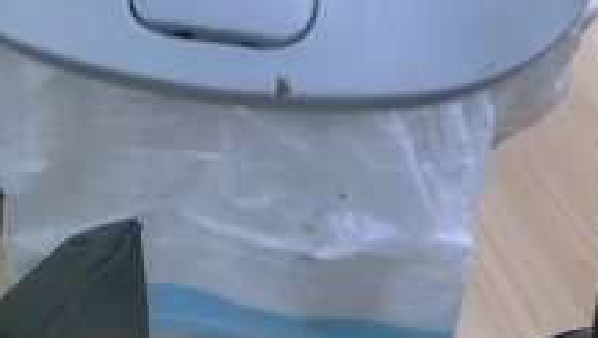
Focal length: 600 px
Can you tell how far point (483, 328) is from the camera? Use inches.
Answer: Approximately 13.9 inches.
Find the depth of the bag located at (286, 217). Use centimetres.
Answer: Approximately 15.6 centimetres.
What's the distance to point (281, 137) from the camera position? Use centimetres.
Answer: Approximately 14.7 centimetres.
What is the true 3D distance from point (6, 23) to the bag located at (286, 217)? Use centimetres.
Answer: Approximately 7.9 centimetres.
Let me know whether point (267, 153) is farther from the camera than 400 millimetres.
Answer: No.
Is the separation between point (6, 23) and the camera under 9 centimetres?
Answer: No.
